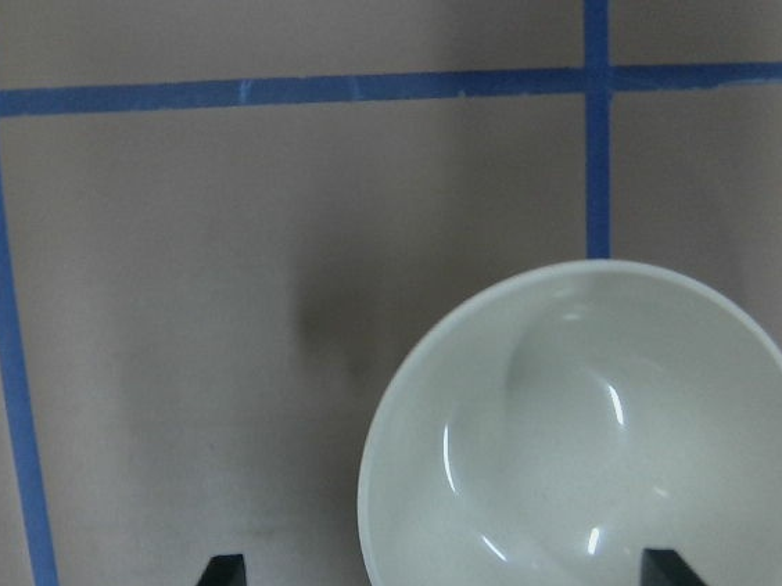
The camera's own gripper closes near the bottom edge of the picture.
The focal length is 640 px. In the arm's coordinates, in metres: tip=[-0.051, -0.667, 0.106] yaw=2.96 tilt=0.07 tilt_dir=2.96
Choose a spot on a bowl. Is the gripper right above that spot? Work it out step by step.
Bowl: pixel (596, 412)
Going straight down, the gripper lands at: (401, 444)
Gap right in the picture ≈ 0.081 m
Gap up in the picture ≈ 0.011 m
Picture right, in the arm's axes = (cos(yaw), sin(yaw)) = (cos(2.96), sin(2.96)) = (-0.984, 0.181)
Picture up, in the arm's axes = (-sin(yaw), cos(yaw)) = (-0.181, -0.984)
Move = gap right × picture right + gap up × picture up = 0.081 × (-0.984, 0.181) + 0.011 × (-0.181, -0.984) = (-0.082, 0.004) m
Target = tip + move = (-0.051, -0.667) + (-0.082, 0.004) = (-0.133, -0.663) m
Distance to move = √((-0.082)² + 0.004²) = 0.082 m
Lined up (within 0.02 m)? 0.082 ≥ 0.02, so no
